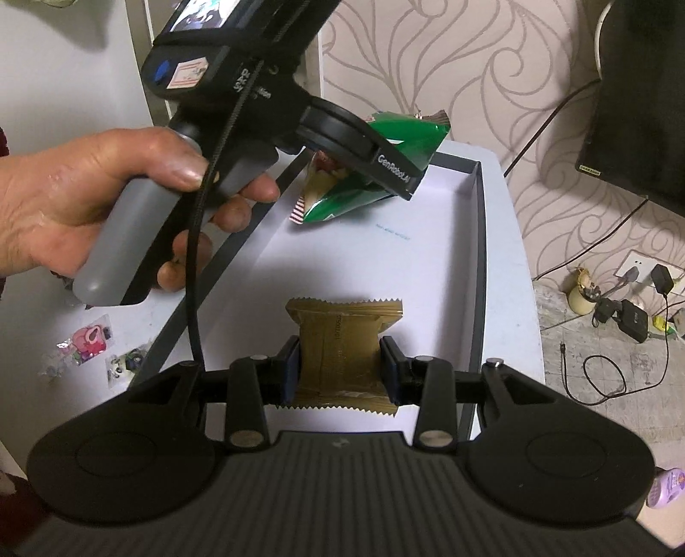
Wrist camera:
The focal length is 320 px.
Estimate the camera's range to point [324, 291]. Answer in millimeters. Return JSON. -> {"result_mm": 228}
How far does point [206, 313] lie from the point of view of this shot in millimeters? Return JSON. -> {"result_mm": 200}
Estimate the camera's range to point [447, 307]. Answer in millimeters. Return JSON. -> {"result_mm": 217}
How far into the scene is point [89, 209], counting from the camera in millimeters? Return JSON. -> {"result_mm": 118}
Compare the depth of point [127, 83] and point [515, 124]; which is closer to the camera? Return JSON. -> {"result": "point [515, 124]"}
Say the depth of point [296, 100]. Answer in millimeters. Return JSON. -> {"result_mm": 125}
